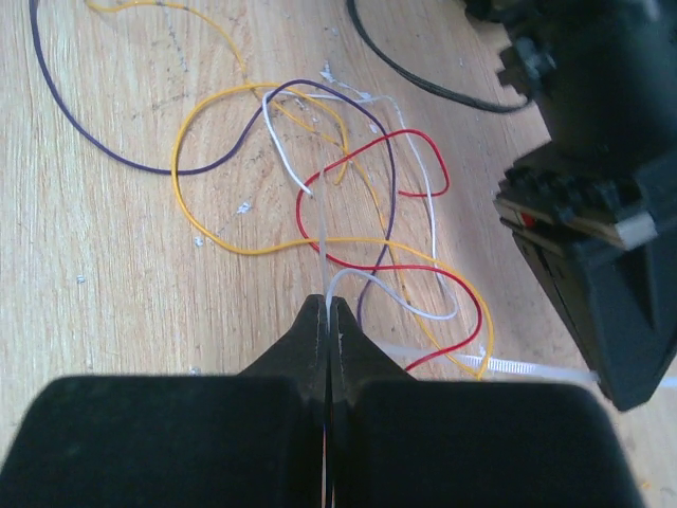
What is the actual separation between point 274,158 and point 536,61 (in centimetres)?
14.0

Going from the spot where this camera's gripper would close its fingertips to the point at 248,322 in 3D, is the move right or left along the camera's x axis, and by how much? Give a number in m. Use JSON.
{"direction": "left", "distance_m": 0.038}

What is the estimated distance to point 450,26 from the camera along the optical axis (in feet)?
1.129

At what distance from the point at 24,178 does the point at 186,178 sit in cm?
6.5

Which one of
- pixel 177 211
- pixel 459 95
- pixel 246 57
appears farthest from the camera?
pixel 459 95

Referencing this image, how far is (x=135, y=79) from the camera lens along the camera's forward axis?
20.7 cm

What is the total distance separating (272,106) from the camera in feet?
0.784

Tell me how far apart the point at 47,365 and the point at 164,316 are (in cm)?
4.5

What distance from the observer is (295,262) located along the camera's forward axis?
21.5 cm

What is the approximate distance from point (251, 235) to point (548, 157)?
137 millimetres

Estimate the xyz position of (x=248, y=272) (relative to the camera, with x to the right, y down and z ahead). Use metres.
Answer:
(-0.045, 0.008, 0.202)

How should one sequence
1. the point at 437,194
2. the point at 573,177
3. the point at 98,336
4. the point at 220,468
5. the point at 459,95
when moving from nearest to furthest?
the point at 220,468 → the point at 573,177 → the point at 98,336 → the point at 437,194 → the point at 459,95

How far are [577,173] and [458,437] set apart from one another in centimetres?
12.7

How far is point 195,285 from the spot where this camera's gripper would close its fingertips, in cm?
7.3

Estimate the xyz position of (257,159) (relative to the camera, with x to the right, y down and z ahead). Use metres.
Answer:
(-0.045, -0.053, 0.224)

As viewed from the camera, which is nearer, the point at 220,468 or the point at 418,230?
the point at 220,468

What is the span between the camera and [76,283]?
169 millimetres

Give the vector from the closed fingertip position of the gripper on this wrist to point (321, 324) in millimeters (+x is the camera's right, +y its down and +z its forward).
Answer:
(0, 0, -36)

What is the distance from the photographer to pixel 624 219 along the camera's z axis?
4.25 inches

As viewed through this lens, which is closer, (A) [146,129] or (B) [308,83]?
(A) [146,129]

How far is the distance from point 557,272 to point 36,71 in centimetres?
23.8

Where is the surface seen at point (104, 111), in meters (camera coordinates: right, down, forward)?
(-0.113, -0.069, 0.195)

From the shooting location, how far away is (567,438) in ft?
0.100

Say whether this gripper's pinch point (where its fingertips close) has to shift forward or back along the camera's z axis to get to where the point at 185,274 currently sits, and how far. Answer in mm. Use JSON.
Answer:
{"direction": "forward", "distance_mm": 40}

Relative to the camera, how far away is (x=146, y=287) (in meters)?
0.180

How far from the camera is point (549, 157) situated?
6.19 inches
